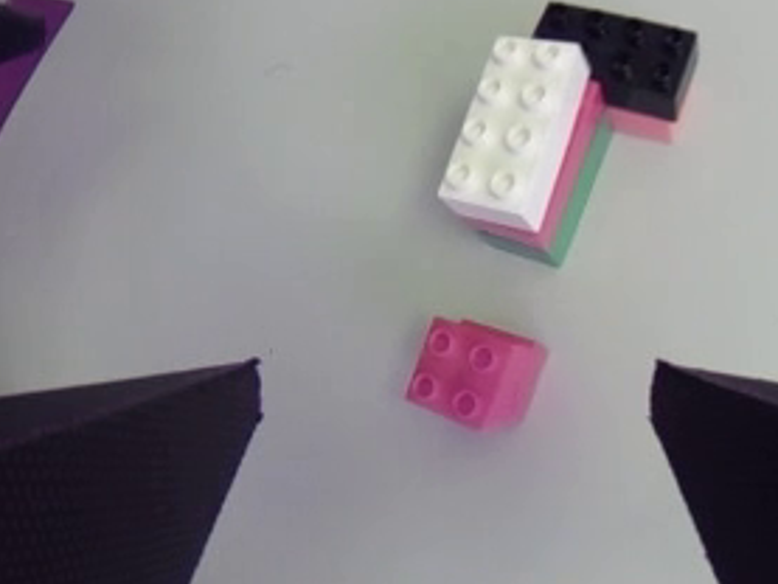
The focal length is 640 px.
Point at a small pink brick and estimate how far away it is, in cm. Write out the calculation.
Position in the image: (473, 383)
Edge pixels: (459, 423), (490, 330)
Size in the image = sqrt((490 - 459)**2 + (423 - 330)**2) = 98 px
Real size ~ 3.3 cm
Depth = focal length * real size / size in the image = 640 * 3.3 / 98 = 21.6 cm
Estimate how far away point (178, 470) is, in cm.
7.8
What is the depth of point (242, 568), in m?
0.250
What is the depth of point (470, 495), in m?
0.230
